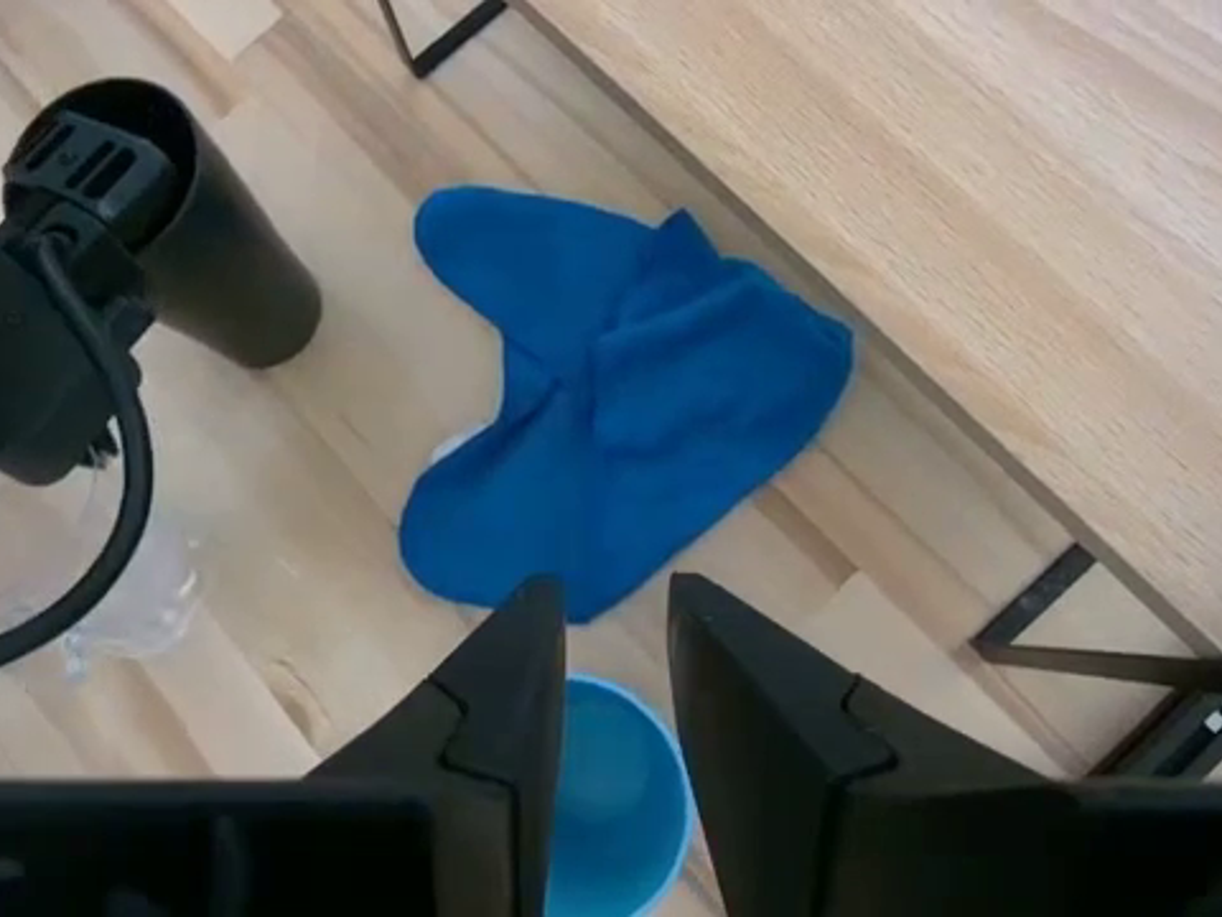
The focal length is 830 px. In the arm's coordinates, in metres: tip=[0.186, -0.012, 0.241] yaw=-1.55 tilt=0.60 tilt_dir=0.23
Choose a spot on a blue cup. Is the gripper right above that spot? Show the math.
Blue cup: pixel (625, 813)
Going straight down, the gripper lands at: (660, 637)
Offset right in the image ≈ -0.016 m
Offset up in the image ≈ -0.071 m
Image right, in the arm's axes = (cos(yaw), sin(yaw)) = (cos(-1.55), sin(-1.55)) = (0.021, -1.000)
Image up, in the arm's axes = (-sin(yaw), cos(yaw)) = (1.000, 0.021)
Move = offset right × image right + offset up × image up = -0.016 × (0.021, -1.000) + (-0.071) × (1.000, 0.021) = (-0.071, 0.015) m
Goal = tip + move = (0.186, -0.012) + (-0.071, 0.015) = (0.115, 0.003) m
Length of the move = √((-0.071)² + 0.015²) = 0.073 m
Lined up (within 0.02 m)? 0.073 ≥ 0.02, so no
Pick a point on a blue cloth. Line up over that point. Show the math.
Blue cloth: pixel (675, 365)
Going straight down, the gripper lands at: (660, 637)
Offset right in the image ≈ 0.009 m
Offset up in the image ≈ 0.116 m
Image right, in the arm's axes = (cos(yaw), sin(yaw)) = (cos(-1.55), sin(-1.55)) = (0.021, -1.000)
Image up, in the arm's axes = (-sin(yaw), cos(yaw)) = (1.000, 0.021)
Move = offset right × image right + offset up × image up = 0.009 × (0.021, -1.000) + 0.116 × (1.000, 0.021) = (0.116, -0.007) m
Goal = tip + move = (0.186, -0.012) + (0.116, -0.007) = (0.302, -0.019) m
Length of the move = √(0.116² + (-0.007)²) = 0.116 m
Lined up before moving (within 0.02 m)? 0.116 ≥ 0.02, so no
